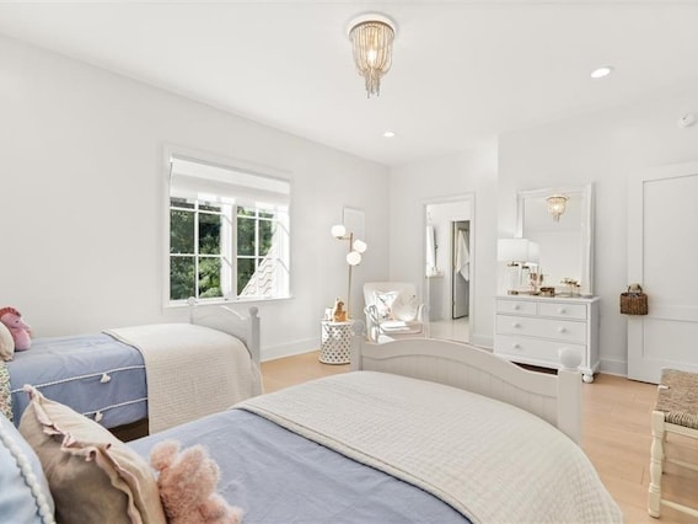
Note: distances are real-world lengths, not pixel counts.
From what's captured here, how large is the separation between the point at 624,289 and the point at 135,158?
186 inches

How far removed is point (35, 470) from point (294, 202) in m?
4.06

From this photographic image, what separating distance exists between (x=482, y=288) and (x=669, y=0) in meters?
3.32

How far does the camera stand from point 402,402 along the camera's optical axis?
52.1 inches

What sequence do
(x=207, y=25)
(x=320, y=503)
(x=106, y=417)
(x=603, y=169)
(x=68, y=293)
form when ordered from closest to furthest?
(x=320, y=503), (x=106, y=417), (x=207, y=25), (x=68, y=293), (x=603, y=169)

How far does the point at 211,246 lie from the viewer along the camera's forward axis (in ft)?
12.9

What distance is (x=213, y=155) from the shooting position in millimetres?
3742

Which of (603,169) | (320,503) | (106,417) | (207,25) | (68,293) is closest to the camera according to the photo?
(320,503)

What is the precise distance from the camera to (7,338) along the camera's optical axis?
2.02 m

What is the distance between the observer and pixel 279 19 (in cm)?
238

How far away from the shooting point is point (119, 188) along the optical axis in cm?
319

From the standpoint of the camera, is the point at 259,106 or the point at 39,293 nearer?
the point at 39,293

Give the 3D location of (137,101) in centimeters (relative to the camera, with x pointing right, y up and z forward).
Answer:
(-181, 137, 326)

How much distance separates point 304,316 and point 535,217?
9.76ft

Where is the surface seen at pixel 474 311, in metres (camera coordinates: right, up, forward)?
(1.70, -0.67, 4.90)

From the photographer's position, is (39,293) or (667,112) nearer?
(39,293)

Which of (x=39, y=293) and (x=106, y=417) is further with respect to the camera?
(x=39, y=293)

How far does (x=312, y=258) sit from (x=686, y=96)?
410cm

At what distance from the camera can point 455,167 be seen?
16.9ft

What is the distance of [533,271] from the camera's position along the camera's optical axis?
4105 millimetres

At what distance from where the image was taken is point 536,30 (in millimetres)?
2399

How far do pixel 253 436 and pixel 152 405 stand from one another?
1381 mm

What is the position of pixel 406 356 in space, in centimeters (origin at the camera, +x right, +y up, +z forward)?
(27, -45, 175)
